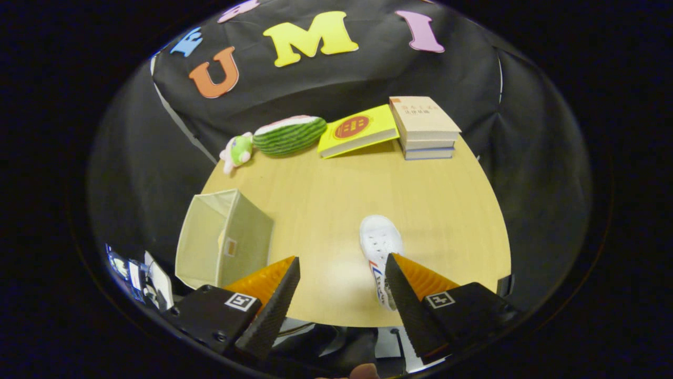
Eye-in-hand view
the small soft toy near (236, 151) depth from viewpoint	581 mm.
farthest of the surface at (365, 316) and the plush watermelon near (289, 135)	The plush watermelon near (289, 135).
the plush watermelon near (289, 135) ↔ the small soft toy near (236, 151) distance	260 mm.
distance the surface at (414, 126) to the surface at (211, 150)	1150 mm.
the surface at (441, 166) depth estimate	463 mm.
